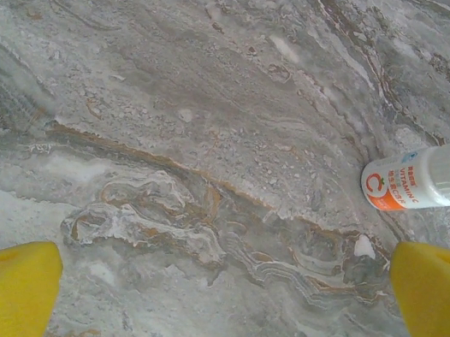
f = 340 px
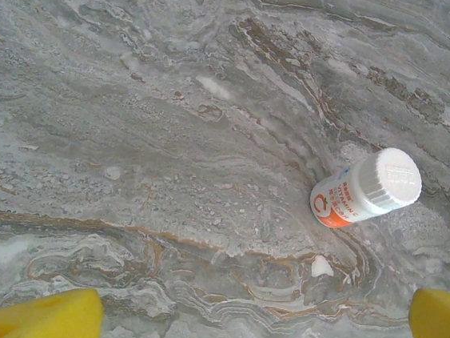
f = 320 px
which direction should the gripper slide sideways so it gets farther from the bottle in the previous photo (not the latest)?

Left.

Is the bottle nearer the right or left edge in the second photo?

Right.

